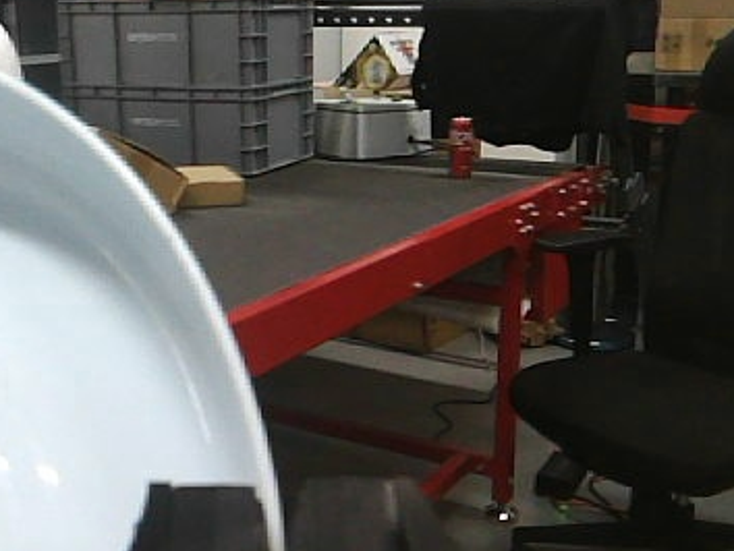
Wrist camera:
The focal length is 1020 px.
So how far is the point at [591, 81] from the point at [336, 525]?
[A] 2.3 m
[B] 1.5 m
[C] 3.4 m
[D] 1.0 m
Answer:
A
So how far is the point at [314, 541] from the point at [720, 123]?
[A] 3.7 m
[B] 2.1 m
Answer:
B
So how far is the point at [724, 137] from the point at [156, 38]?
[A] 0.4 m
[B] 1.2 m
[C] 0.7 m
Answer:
B
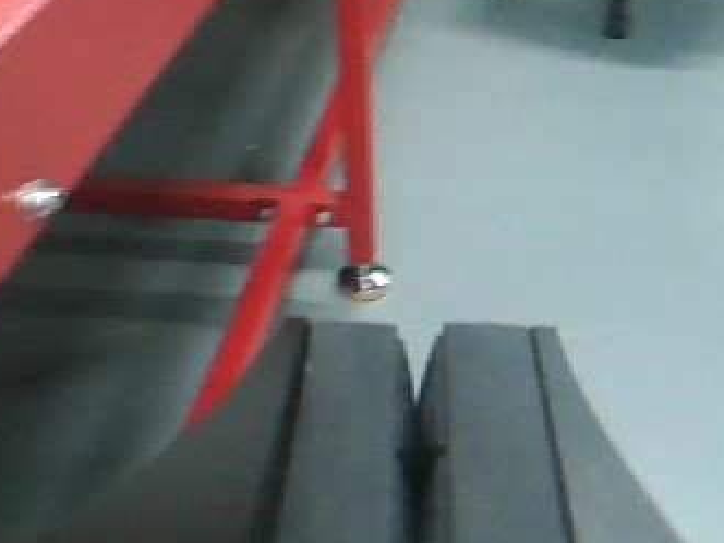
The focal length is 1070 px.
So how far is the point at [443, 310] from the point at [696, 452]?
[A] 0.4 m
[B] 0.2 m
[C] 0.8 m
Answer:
A
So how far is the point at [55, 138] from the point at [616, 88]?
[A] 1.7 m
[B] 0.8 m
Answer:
A
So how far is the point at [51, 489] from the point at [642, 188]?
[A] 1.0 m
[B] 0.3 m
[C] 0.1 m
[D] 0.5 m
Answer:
A
